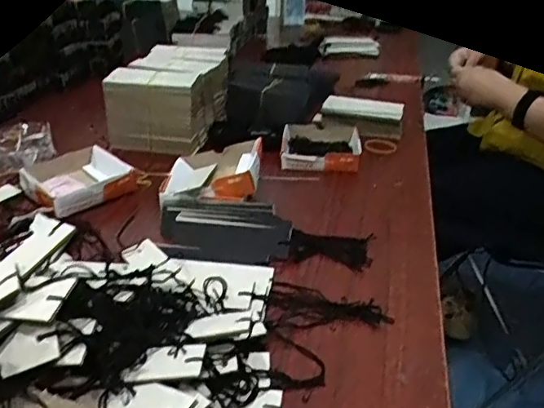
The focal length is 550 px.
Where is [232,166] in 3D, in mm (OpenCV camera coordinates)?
(-53, -50, 740)

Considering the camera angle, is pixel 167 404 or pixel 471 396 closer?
pixel 167 404

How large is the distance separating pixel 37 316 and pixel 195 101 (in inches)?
22.44

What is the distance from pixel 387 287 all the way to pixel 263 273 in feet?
0.419

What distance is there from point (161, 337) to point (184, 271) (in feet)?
0.455

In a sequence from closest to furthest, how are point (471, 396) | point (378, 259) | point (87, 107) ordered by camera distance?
point (378, 259)
point (87, 107)
point (471, 396)

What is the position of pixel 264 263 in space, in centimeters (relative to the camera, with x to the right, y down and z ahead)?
(-0.8, 6.4, 57.9)

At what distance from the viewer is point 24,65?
1.009 meters

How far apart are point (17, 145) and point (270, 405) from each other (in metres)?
0.595

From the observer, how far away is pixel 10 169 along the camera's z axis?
0.757 meters

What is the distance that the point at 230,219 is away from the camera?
0.620 meters

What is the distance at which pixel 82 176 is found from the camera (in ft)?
2.461

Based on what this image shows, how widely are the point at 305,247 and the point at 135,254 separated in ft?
0.608

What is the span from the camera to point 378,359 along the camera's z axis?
0.467m

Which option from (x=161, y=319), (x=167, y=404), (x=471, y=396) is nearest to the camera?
(x=167, y=404)

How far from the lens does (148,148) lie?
842 millimetres

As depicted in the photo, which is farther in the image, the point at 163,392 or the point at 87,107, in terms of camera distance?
the point at 87,107

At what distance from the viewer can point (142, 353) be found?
38.3cm

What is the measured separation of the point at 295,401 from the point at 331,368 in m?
0.051

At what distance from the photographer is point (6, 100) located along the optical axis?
963 millimetres

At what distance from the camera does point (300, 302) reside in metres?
0.523

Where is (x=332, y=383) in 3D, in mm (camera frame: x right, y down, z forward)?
(49, 145, 440)

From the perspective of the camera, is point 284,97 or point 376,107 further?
point 376,107
